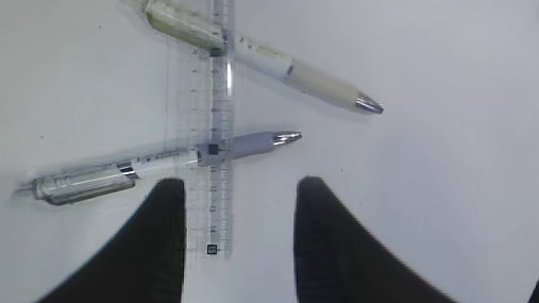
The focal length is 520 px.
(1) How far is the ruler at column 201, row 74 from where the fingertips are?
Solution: Around 161 millimeters.
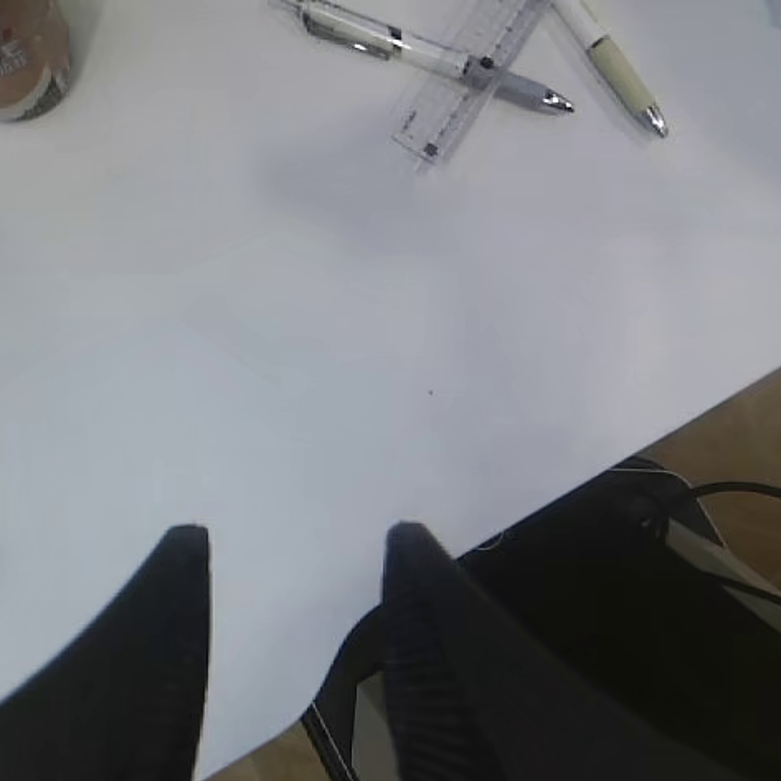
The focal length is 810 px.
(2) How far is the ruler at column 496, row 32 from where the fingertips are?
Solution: Around 347 millimeters.
